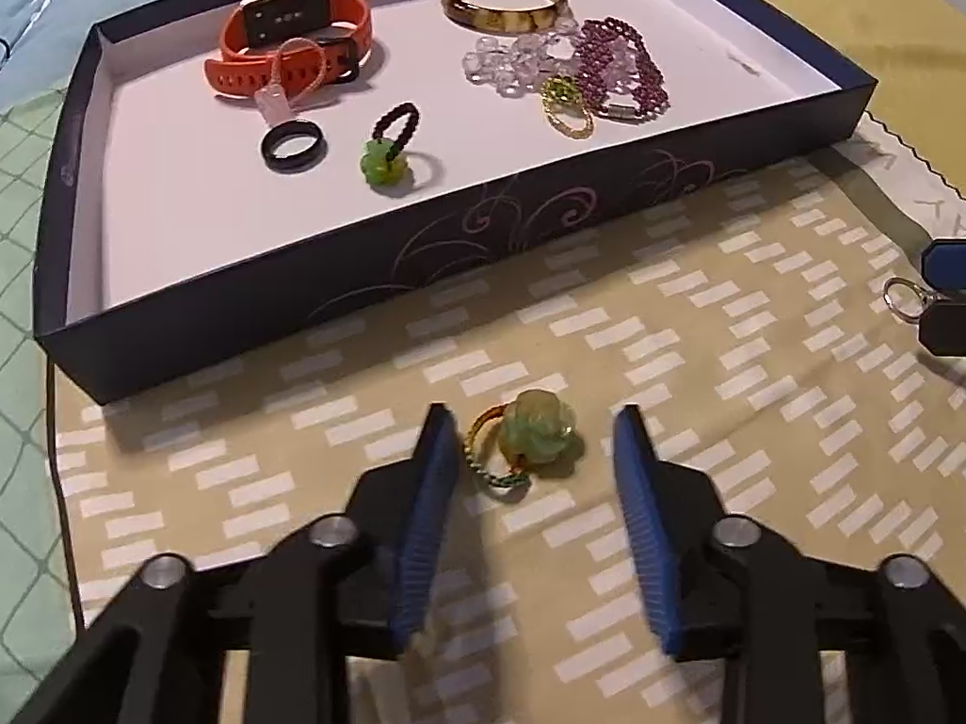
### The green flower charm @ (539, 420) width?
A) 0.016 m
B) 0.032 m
A

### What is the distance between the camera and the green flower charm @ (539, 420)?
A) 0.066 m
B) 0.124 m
B

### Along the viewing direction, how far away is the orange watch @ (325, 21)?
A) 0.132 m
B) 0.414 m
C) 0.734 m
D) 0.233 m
D

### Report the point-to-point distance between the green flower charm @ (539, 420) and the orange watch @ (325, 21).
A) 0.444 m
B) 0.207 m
B

